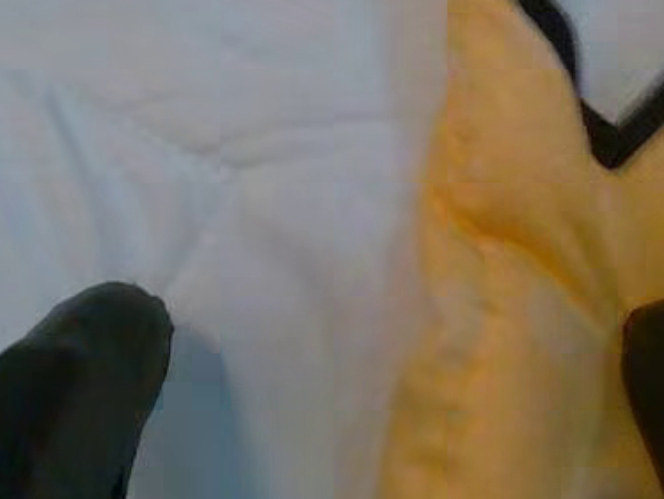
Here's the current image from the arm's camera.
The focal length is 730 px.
pixel (313, 386) camera range ... 10.7 centimetres
pixel (457, 302) camera range ... 9.1 centimetres
pixel (519, 23) camera range ... 10.7 centimetres
pixel (132, 171) camera range ... 12.9 centimetres
pixel (221, 203) camera range ... 12.2 centimetres
pixel (453, 167) camera range ... 10.1 centimetres
estimated depth of pixel (615, 400) ... 9.3 centimetres
distance between pixel (132, 171) and pixel (519, 23) ... 6.9 centimetres
